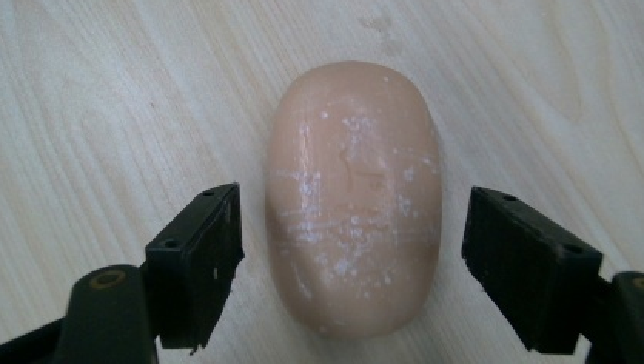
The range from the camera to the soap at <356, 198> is 103 millimetres.
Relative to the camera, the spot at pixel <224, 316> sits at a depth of 126 millimetres.
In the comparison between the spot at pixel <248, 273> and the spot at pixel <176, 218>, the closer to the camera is the spot at pixel <176, 218>.
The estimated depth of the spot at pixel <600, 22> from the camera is 133 millimetres.
